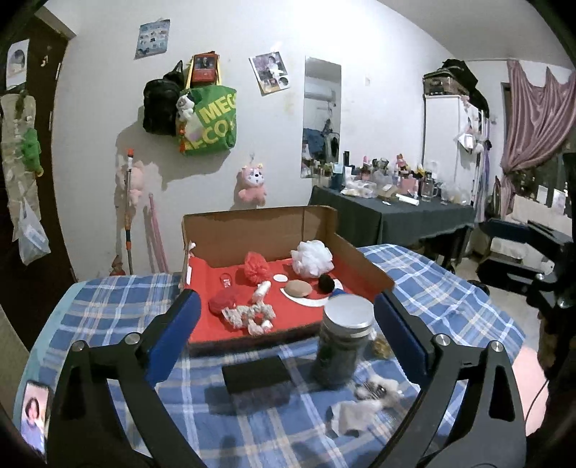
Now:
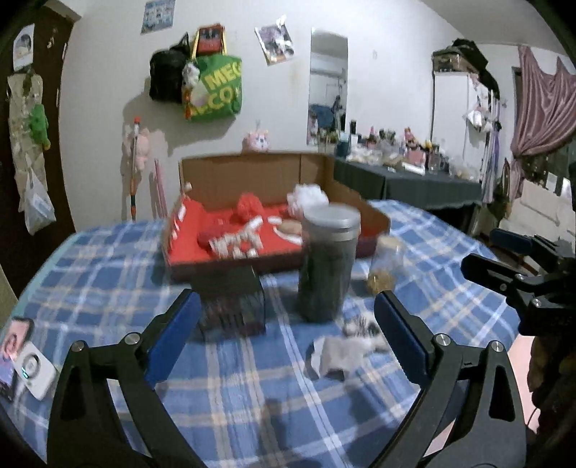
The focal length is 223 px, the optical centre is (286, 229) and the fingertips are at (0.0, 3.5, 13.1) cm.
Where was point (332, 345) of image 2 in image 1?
[347, 411]
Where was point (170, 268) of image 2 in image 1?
[188, 344]
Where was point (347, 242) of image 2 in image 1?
[363, 336]
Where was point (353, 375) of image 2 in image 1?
[366, 430]
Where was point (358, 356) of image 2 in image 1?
[369, 416]
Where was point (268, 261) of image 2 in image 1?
[283, 334]
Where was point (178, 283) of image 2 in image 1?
[197, 356]
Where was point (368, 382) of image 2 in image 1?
[378, 435]
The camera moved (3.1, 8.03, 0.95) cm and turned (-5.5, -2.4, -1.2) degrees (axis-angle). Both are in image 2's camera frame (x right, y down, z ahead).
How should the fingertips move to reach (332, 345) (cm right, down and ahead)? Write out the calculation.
Same point in image 1: (347, 411)
Lens distortion: too large to triangulate
Estimated depth ≈ 19.5 cm
Right of the camera ≈ 4.5 cm
Down from the camera ≈ 11.4 cm
From the fingertips = (right, down, depth) − fingertips = (4.5, 11.4, 19.5) − (0.0, 3.5, 13.1) = (4.5, 7.9, 6.4) cm
If I closed now, would that point be between the fingertips? no
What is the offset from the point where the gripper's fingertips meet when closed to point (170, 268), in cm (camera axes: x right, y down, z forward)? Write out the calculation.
Same point in image 1: (188, 344)
Lens distortion: too large to triangulate
Estimated depth ≈ 26.7 cm
Right of the camera ≈ -15.6 cm
Down from the camera ≈ 5.1 cm
From the fingertips = (right, down, depth) − fingertips = (-15.6, 5.1, 26.7) − (0.0, 3.5, 13.1) = (-15.6, 1.6, 13.6) cm
If I closed now, would that point be between the fingertips? no
